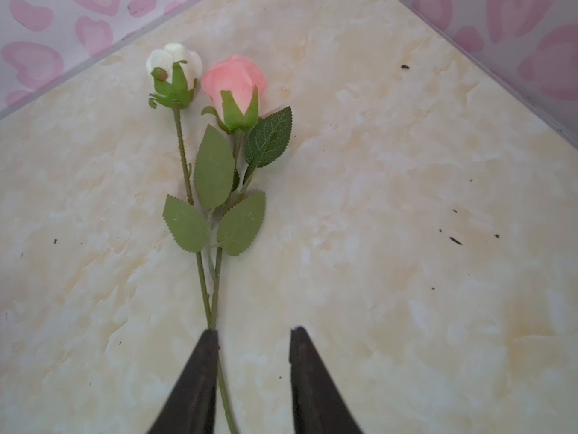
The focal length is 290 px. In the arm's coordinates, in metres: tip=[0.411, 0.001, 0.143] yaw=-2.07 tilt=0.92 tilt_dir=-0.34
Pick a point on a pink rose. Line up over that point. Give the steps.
Pink rose: at (233, 80)
Where the gripper would land: (285, 334)
Offset right in the picture ≈ -0.028 m
Offset up in the picture ≈ 0.177 m
Picture right, in the arm's axes = (cos(yaw), sin(yaw)) = (cos(-2.07), sin(-2.07)) = (-0.479, -0.878)
Picture up, in the arm's axes = (-sin(yaw), cos(yaw)) = (0.878, -0.479)
Move = offset right × picture right + offset up × picture up = -0.028 × (-0.479, -0.878) + 0.177 × (0.878, -0.479) = (0.169, -0.060) m
Target = tip + move = (0.411, 0.001) + (0.169, -0.060) = (0.580, -0.059) m
Length of the move = √(0.169² + (-0.060)²) = 0.179 m
Lined up before the move (within 0.02 m)? 0.179 ≥ 0.02, so no
